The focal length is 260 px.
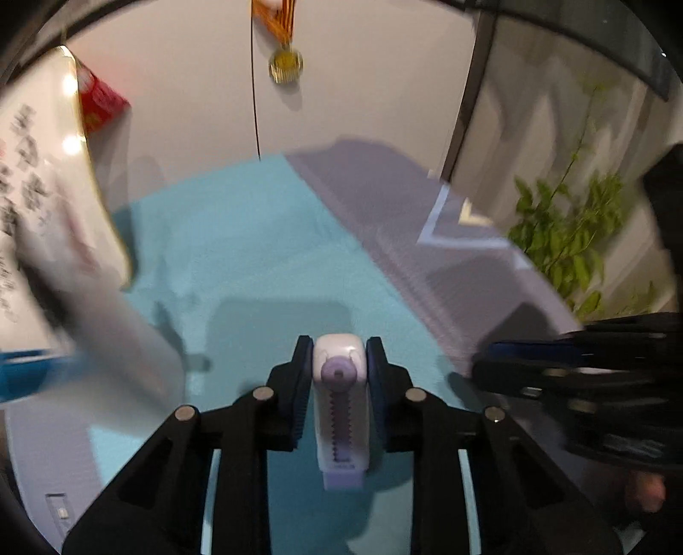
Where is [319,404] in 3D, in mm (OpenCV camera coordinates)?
(-10, 54, 103)

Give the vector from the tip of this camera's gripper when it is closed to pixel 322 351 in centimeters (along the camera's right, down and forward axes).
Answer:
(-0.8, -0.4, -2.1)

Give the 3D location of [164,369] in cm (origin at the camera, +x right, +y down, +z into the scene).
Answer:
(-9.3, 4.7, 10.8)

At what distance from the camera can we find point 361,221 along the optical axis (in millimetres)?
230

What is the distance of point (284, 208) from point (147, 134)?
0.359 m

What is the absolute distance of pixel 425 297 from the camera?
183 millimetres

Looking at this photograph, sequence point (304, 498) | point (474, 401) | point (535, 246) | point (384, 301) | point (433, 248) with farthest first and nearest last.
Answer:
point (535, 246)
point (433, 248)
point (384, 301)
point (474, 401)
point (304, 498)

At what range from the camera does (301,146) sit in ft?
1.628

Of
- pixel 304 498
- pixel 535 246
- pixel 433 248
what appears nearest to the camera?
pixel 304 498

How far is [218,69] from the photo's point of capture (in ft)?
0.980

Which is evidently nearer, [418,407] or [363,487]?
[418,407]

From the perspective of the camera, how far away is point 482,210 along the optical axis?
731mm

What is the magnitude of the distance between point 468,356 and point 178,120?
1.742ft

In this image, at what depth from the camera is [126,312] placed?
0.085m

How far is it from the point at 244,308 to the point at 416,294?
0.398ft

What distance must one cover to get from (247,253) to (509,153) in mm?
723

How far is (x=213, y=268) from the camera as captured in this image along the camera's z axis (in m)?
0.185

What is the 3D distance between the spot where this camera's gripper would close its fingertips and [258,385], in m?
0.056

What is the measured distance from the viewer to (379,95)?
18.33 inches

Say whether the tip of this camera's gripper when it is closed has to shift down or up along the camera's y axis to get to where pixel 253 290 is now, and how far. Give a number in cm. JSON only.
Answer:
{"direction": "up", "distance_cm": 2.6}

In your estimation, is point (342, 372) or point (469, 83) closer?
point (342, 372)

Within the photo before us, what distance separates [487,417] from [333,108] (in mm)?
557

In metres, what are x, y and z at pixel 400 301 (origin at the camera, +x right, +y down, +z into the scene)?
(0.040, 0.016, 0.180)

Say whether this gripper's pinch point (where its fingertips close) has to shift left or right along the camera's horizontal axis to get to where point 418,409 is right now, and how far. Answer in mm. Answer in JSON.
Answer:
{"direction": "right", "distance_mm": 23}

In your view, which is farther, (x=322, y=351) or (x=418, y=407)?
(x=322, y=351)

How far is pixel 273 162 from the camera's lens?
0.294 metres

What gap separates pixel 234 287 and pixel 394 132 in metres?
0.564
